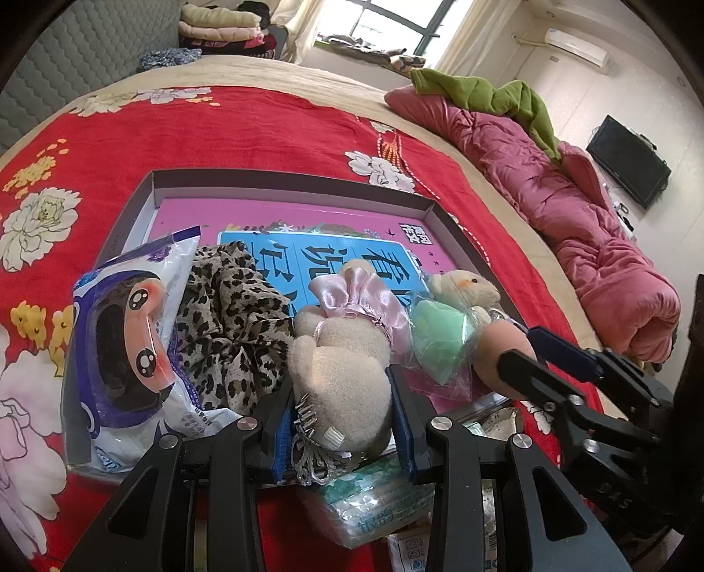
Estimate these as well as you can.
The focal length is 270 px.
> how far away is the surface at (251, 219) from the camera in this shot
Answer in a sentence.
The distance from the camera to the surface at (251, 219) is 20.8 cm.
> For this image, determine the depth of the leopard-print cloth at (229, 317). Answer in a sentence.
The depth of the leopard-print cloth at (229, 317) is 12.3 cm.
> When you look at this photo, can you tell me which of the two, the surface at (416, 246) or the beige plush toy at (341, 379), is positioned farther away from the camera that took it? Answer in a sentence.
Of the pair the surface at (416, 246) and the beige plush toy at (341, 379), the one farther out is the surface at (416, 246).
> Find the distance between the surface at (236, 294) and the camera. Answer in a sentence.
The distance between the lens and the surface at (236, 294) is 12.9 cm.
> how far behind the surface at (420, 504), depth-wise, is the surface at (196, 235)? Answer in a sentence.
The depth of the surface at (196, 235) exceeds that of the surface at (420, 504) by 3.4 cm.
